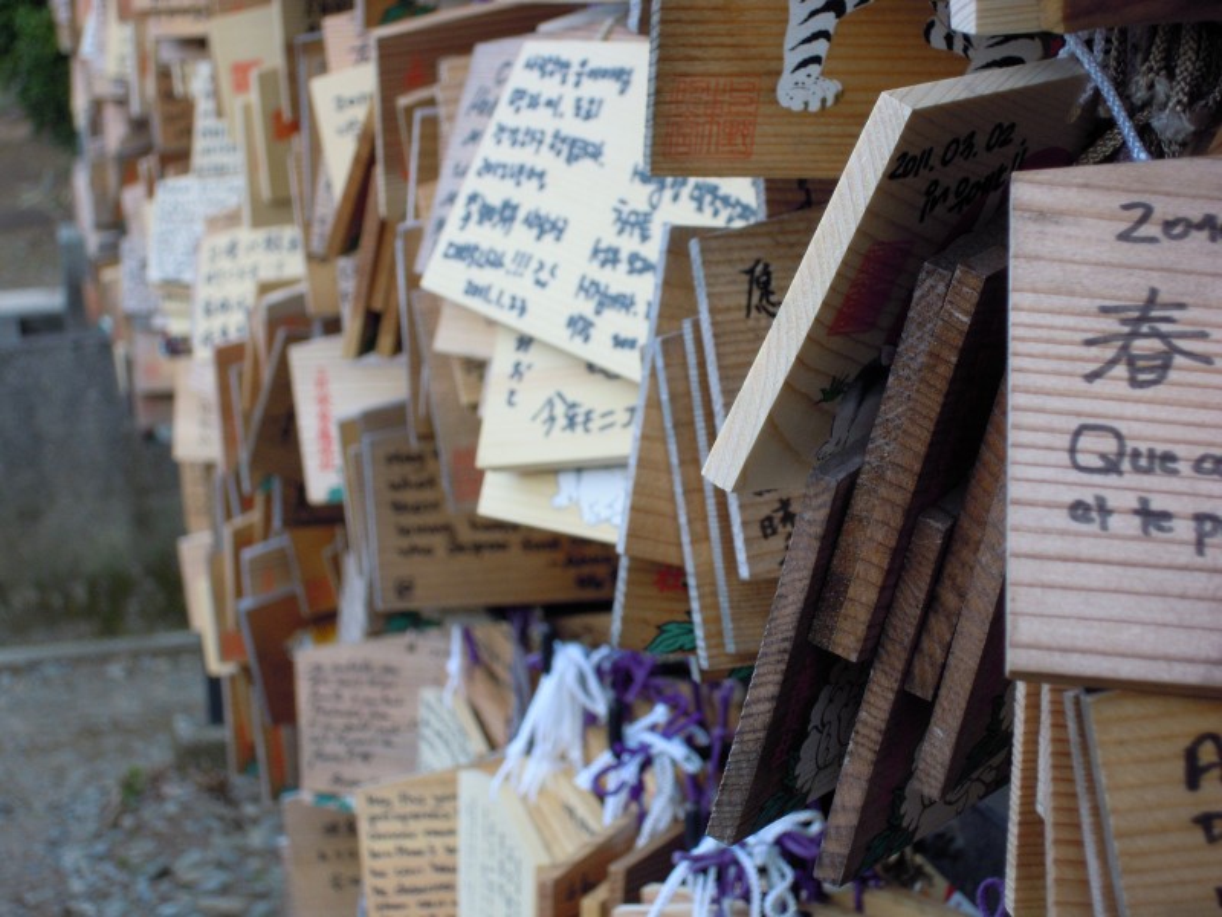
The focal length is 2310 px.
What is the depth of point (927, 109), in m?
0.400
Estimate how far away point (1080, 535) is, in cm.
36.5
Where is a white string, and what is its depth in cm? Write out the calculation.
Location: (553, 722)
Edge pixels: (518, 792), (585, 650)
Apparent span = sqrt((585 - 518)**2 + (792 - 650)**2) = 157 px
True span ~ 5.3 cm
Depth = focal length * true span / apparent span = 2310 * 5.3 / 157 = 78.0 cm
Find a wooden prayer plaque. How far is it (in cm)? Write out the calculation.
Location: (885, 248)
Edge pixels: (717, 483), (1047, 61)
Apparent span = sqrt((1047 - 717)**2 + (483 - 61)**2) = 536 px
True span ~ 9.9 cm
Depth = focal length * true span / apparent span = 2310 * 9.9 / 536 = 42.7 cm
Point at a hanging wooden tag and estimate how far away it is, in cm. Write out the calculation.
Location: (918, 433)
Edge pixels: (839, 653), (995, 228)
Apparent span = sqrt((995 - 839)**2 + (653 - 228)**2) = 453 px
True span ~ 8.3 cm
Depth = focal length * true span / apparent span = 2310 * 8.3 / 453 = 42.3 cm
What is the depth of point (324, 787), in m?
1.084
